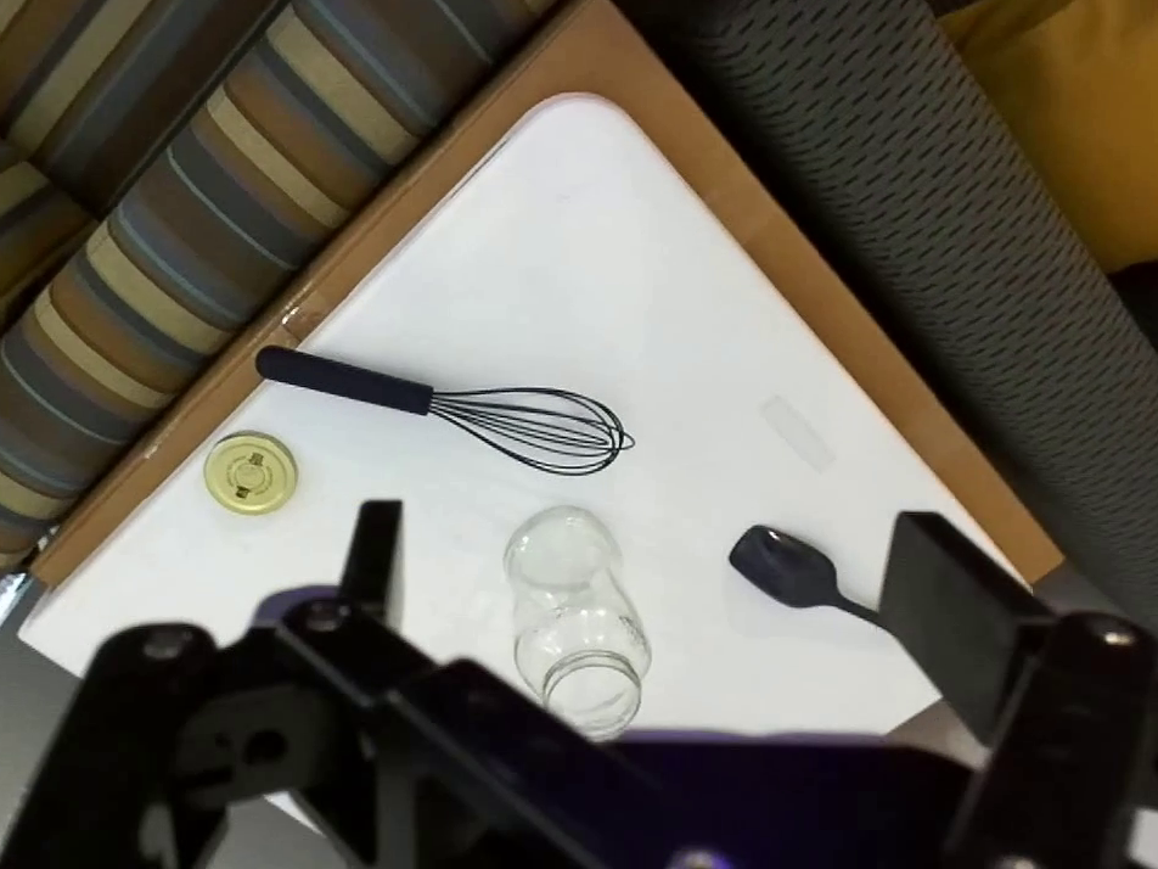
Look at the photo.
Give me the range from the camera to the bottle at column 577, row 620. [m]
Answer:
0.564 m
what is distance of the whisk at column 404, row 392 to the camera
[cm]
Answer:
61.7 cm
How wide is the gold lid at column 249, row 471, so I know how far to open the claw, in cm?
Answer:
7.0 cm
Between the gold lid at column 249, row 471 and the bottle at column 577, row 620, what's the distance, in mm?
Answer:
267 mm
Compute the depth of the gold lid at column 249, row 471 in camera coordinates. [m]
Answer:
0.660 m
